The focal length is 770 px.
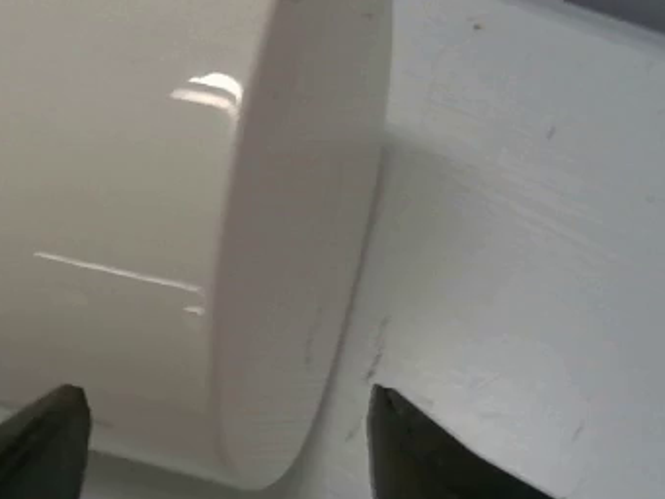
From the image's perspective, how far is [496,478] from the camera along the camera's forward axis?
0.326ft

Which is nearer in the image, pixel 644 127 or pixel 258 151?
pixel 258 151

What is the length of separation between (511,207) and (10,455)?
0.360 metres

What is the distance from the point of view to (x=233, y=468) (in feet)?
0.768

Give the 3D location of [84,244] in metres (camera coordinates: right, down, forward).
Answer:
(-0.062, -0.001, 0.187)

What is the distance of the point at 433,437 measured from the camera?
0.116 metres

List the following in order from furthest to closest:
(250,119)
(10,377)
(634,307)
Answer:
(634,307) → (10,377) → (250,119)

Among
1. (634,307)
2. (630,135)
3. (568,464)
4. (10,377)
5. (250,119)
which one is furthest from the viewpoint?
(630,135)

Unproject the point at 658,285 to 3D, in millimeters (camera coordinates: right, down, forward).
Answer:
(164, 19, 403)

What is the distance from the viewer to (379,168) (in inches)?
16.92

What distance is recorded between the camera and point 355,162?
342mm

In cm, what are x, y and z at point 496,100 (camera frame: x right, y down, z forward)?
(9.2, -8.3, 45.2)

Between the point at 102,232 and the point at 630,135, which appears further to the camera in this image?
the point at 630,135

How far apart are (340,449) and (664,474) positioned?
0.155 meters

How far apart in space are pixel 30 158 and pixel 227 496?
251 mm

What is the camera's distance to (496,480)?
3.87 inches

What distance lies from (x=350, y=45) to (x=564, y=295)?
0.195m

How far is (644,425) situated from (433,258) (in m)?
0.133

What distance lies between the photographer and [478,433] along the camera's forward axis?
15.16 inches

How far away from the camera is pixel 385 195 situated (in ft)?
1.437

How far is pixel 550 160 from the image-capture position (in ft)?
1.425

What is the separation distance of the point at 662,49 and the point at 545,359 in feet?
0.649

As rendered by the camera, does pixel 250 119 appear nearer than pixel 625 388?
Yes
